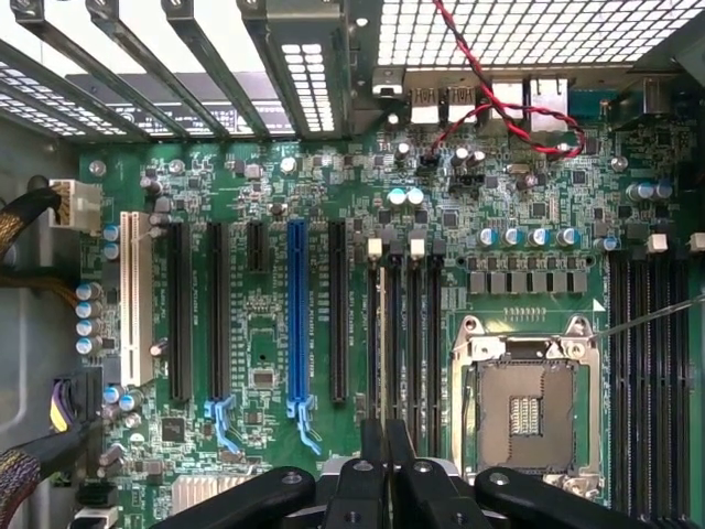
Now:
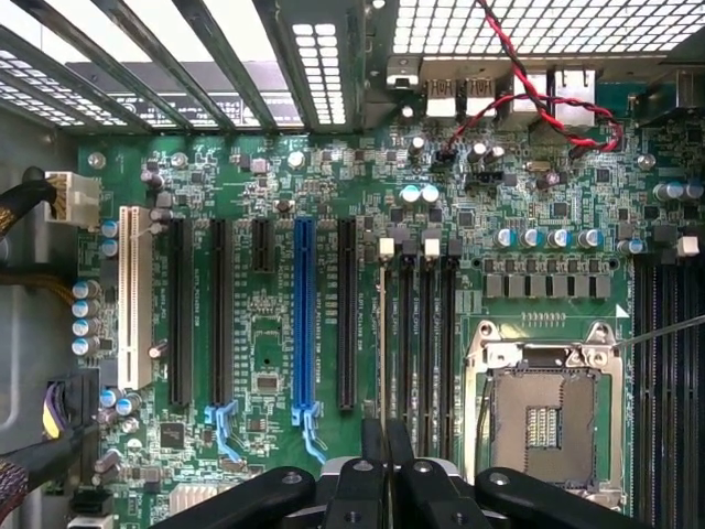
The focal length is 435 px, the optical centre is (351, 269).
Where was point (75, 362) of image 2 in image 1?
[79, 360]
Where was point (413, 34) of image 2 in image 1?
[396, 48]
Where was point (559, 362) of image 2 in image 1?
[539, 354]
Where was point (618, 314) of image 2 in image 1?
[595, 308]
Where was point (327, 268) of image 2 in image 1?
[319, 268]
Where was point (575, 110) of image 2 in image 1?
[546, 118]
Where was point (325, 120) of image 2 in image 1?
[315, 128]
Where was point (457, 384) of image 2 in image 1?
[444, 376]
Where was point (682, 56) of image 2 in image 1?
[647, 66]
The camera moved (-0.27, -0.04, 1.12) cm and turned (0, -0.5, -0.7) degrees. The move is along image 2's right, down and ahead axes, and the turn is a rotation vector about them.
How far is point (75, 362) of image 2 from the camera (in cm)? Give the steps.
In image 1: (79, 360)
Lens distortion: small
Corrected for the turn = (79, 360) rotated by (0, 0.5, 0.7) degrees = (83, 356)
Disparity in x = 83 - 75 = 8 px, too small to triangulate
Depth by eye ≈ 21.5 cm
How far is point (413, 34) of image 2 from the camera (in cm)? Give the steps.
In image 1: (396, 48)
Lens distortion: small
Corrected for the turn = (396, 48) rotated by (0, 0.5, 0.7) degrees = (403, 48)
Disparity in y = 48 - 34 = 14 px
Pixels from centre = 48 - 269 = -221 px
Depth = (focal length * move down - pixels from centre * move ahead) / disparity = (435 * (-0.04) - (-221) * 1.12) / 14 = (-17.4 - (-247.52)) / 14 = 230.12 / 14 = 16.4 cm
